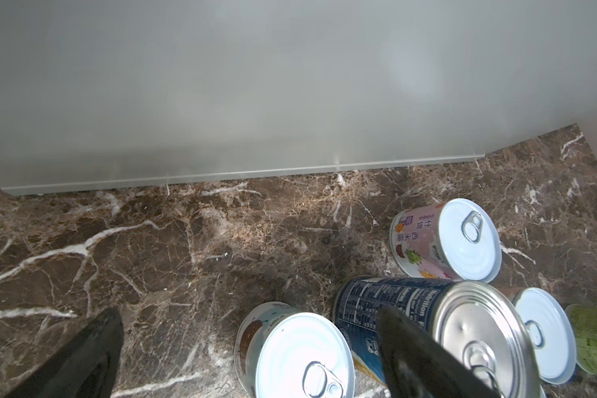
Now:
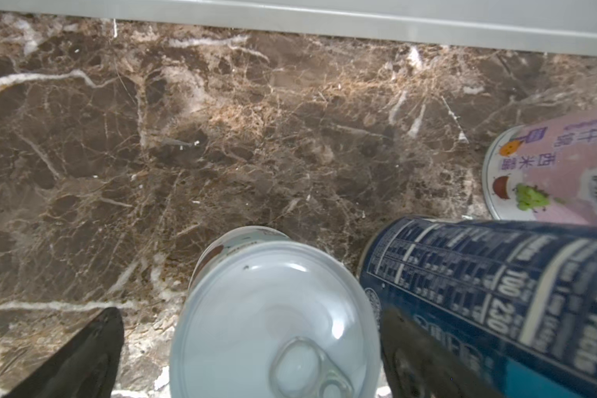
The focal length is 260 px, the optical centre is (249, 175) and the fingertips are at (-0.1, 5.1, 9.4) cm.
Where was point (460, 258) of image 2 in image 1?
[379, 303]
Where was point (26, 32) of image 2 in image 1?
[112, 201]
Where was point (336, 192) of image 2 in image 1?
[312, 270]
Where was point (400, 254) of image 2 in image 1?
[354, 304]
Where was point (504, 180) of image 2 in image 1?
[400, 247]
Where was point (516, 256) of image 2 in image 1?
[398, 299]
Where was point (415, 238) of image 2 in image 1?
[359, 294]
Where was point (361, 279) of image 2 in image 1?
[336, 323]
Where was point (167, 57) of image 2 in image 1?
[201, 202]
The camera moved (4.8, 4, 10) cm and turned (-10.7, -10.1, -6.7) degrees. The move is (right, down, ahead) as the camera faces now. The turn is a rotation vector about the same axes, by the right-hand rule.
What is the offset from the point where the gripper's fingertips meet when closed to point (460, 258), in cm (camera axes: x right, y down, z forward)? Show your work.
In image 1: (379, 303)
Lens distortion: small, but non-square pixels can throw off triangulation
Estimated depth ≈ 10.0 cm
Right of the camera ≈ 8.1 cm
Down from the camera ≈ 3.0 cm
From the fingertips = (right, down, depth) - fingertips = (8.1, 3.0, 10.0) - (-0.1, 5.1, 9.4) = (8.2, -2.1, 0.6) cm
Would closing now pinch that exact spot? no
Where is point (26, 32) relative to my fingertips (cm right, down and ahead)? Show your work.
In image 1: (112, 201)
Lens distortion: small
Without the rotation = (112, 201) rotated by (10.7, 10.1, 6.7) degrees = (167, 140)
Shift in x = 167 - 26 = 141 px
Pixels from centre = 167 - 249 = -82 px
Depth = (focal length * move right - pixels from centre * move ahead) / shift = (260 * 4.8 - (-82) * 10) / 141 = (1248 - (-820)) / 141 = 2068 / 141 = 14.7 cm
Right of the camera ≈ -12.7 cm
Down from the camera ≈ -7.6 cm
From the fingertips = (right, down, depth) - fingertips = (-12.7, -7.6, 14.7) - (-0.1, 5.1, 9.4) = (-12.6, -12.7, 5.3) cm
Would closing now pinch that exact spot? no
